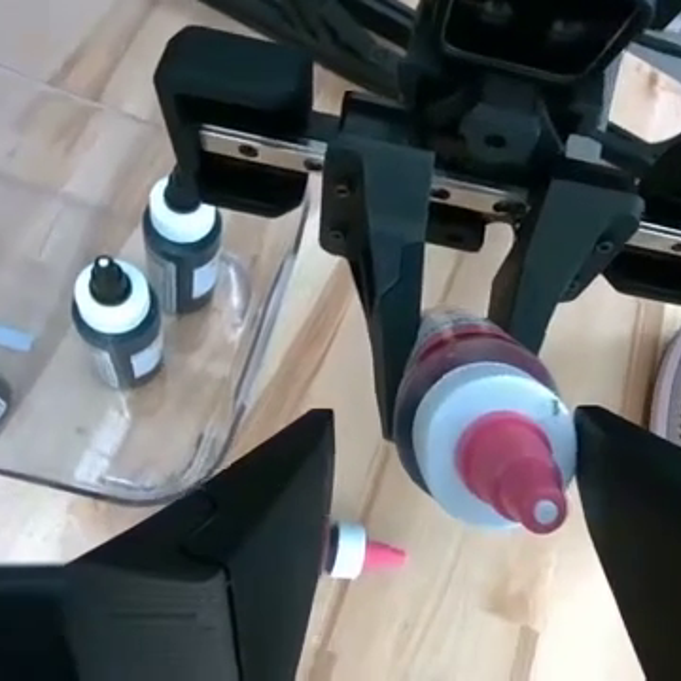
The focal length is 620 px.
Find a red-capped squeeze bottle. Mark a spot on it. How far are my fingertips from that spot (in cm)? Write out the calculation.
Where the fingertips would meet: pixel (469, 440), depth ≈ 10.9 cm
Red-capped squeeze bottle: pixel (485, 432), depth ≈ 10.0 cm
Ahead = object depth - fingertip depth = 10.0 - 10.9 = -0.9 cm
Right of the fingertips ≈ 0.2 cm
Down from the fingertips ≈ -0.3 cm
Straight-line distance = √(ahead² + right² + down²) = √((-0.9)² + 0.2² + (-0.3)²) = 1.0 cm
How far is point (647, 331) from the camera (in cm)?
44.7
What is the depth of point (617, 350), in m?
0.433
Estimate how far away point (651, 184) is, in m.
0.185
